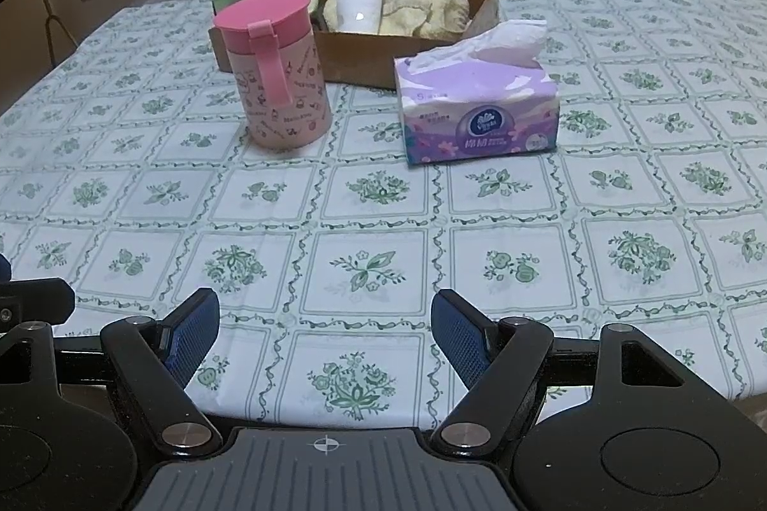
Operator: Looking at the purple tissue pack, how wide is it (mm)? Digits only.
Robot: 84
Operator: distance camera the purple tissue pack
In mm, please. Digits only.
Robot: 371
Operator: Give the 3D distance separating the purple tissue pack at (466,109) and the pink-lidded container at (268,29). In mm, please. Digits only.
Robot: 178
